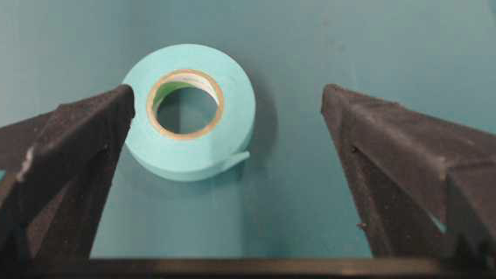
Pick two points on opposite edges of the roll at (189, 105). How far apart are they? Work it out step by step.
True span ≈ 5.4 cm
Endpoints: (188, 44), (191, 180)
Span in the image = sqrt((191 - 188)^2 + (180 - 44)^2) = 136 px
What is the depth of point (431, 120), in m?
0.114
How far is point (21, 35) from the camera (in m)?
0.248
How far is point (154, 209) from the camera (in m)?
0.208
